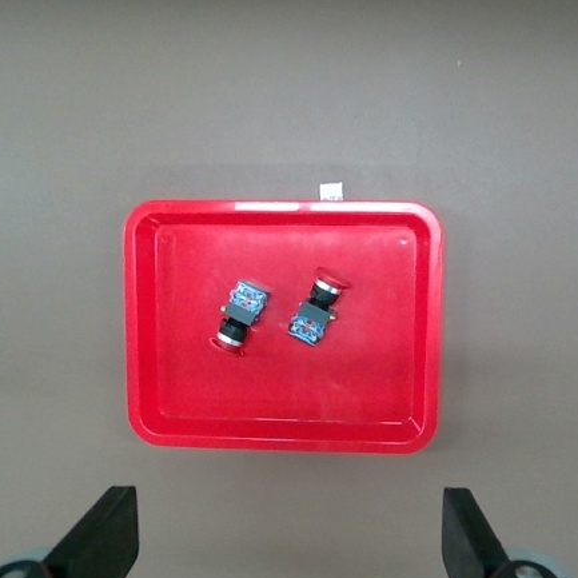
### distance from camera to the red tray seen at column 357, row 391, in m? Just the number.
0.573

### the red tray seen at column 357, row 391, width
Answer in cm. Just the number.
33.1

